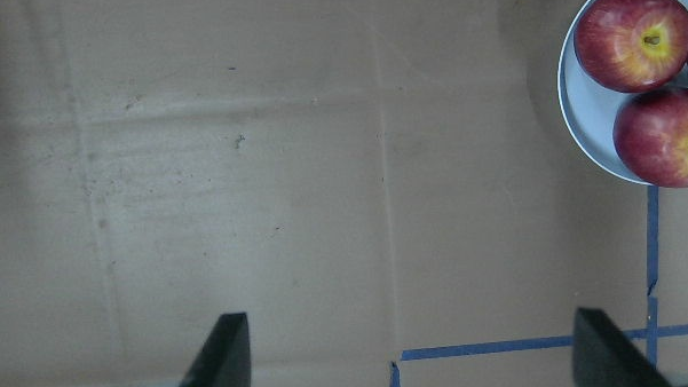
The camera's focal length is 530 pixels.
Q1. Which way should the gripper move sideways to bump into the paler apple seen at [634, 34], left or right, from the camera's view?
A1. right

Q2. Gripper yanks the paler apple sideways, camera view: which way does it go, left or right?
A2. left

